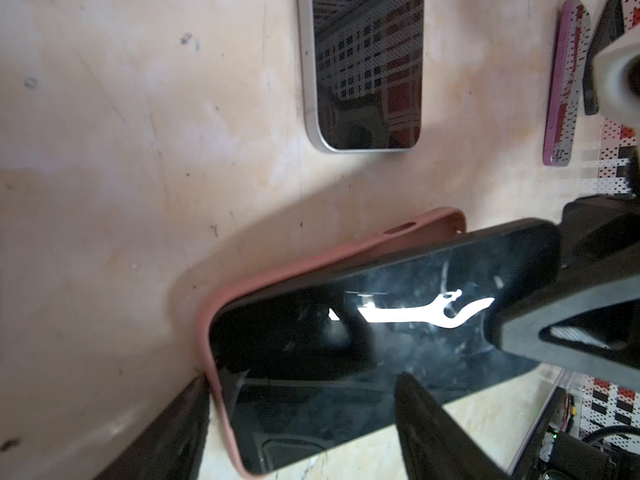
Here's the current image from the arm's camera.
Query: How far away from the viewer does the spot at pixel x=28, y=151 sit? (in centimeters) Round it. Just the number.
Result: 6
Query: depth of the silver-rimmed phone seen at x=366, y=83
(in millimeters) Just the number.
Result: 118
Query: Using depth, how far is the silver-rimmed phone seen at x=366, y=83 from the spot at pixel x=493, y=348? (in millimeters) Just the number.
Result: 125
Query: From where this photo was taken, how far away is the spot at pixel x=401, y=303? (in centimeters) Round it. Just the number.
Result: 11
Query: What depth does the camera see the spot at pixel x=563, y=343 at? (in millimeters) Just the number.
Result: 120
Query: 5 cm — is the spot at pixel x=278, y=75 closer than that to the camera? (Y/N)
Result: N
